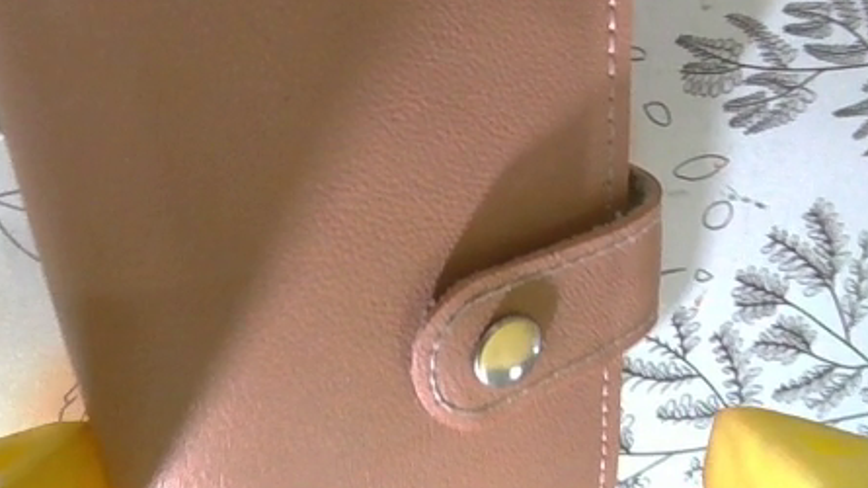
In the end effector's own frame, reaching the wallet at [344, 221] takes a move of 0.7 cm left, 3.1 cm up and 0.3 cm forward.
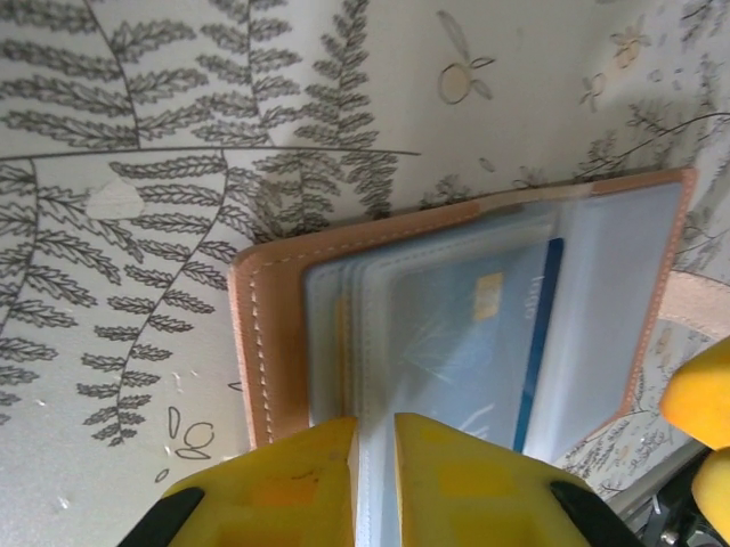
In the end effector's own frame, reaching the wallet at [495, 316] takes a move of 2.8 cm right, 1.6 cm up and 2.2 cm forward.
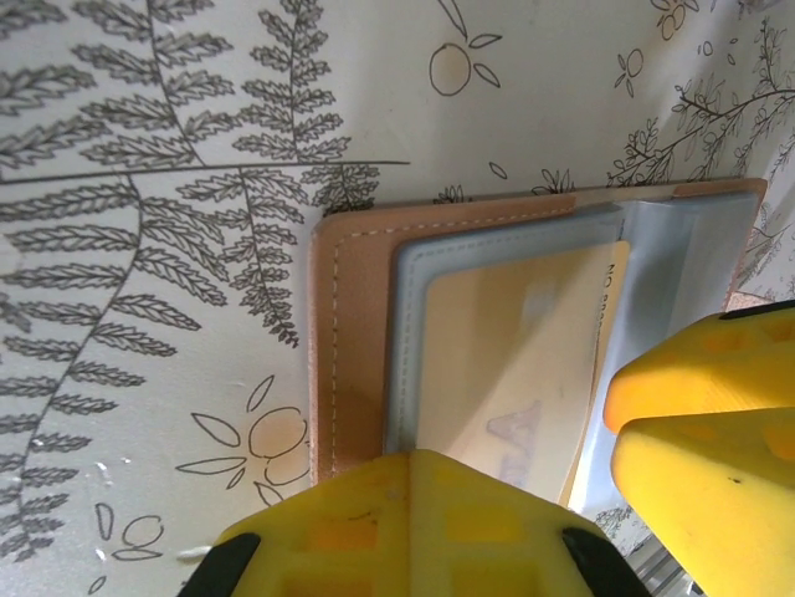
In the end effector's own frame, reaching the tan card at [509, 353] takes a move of 2.1 cm right, 1.6 cm up and 1.9 cm forward.
